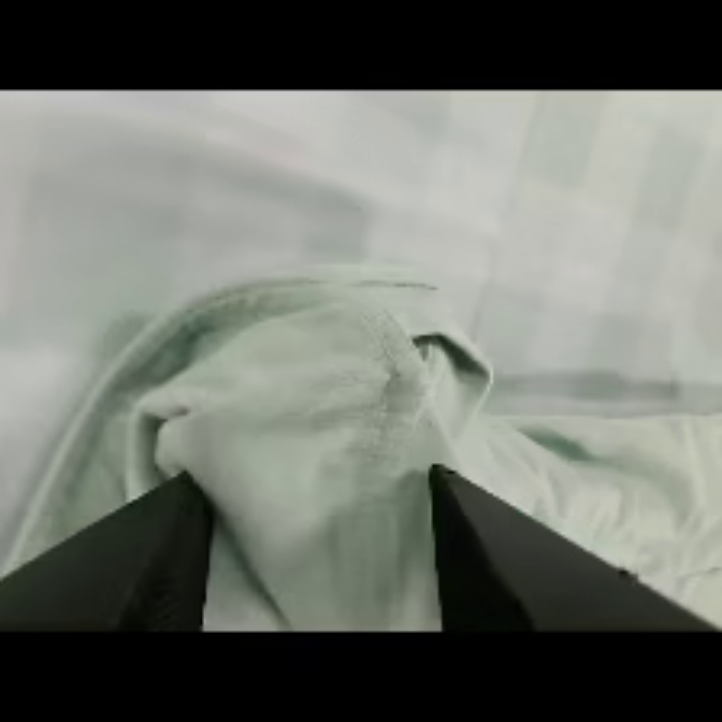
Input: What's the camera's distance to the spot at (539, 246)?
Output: 29.2 cm
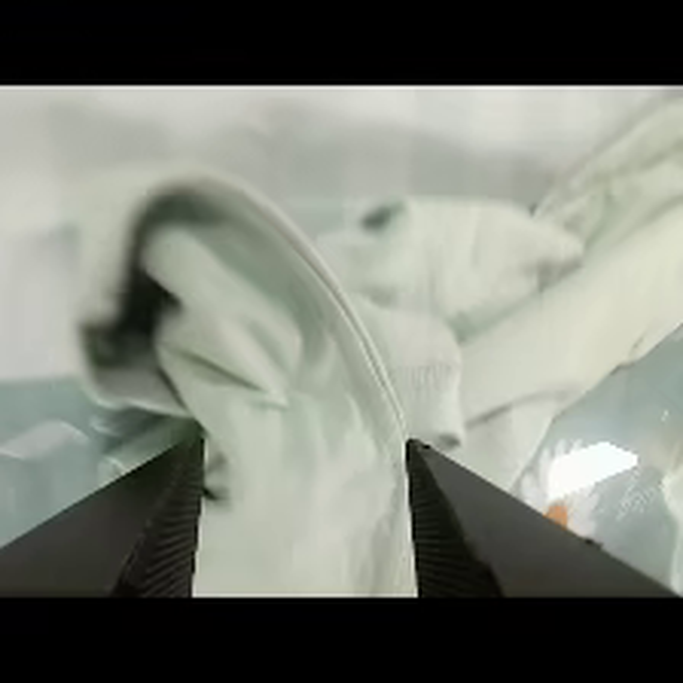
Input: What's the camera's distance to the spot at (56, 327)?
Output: 22.5 cm
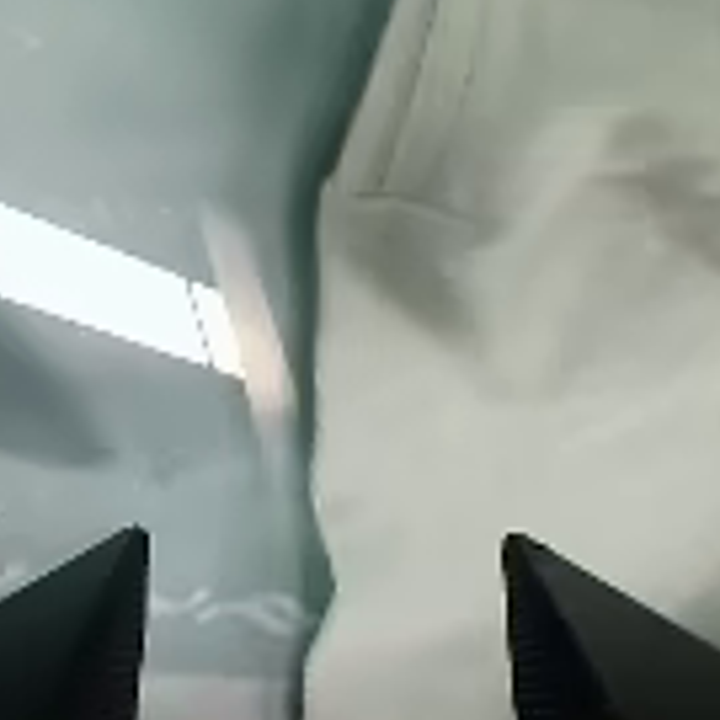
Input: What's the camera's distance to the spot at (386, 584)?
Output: 22.8 cm
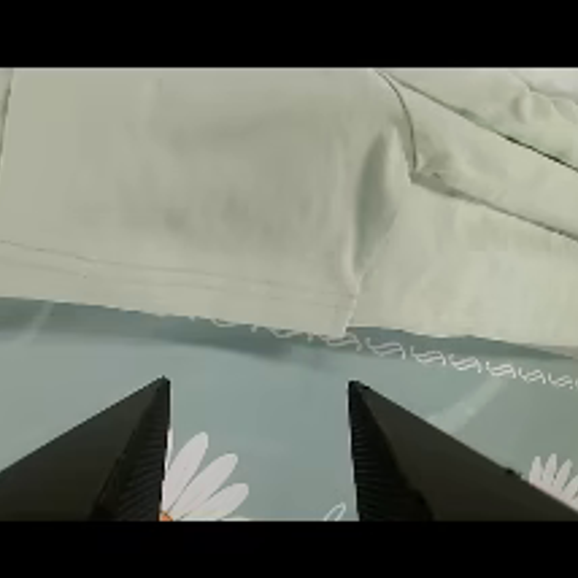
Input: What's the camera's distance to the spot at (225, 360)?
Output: 31.1 cm
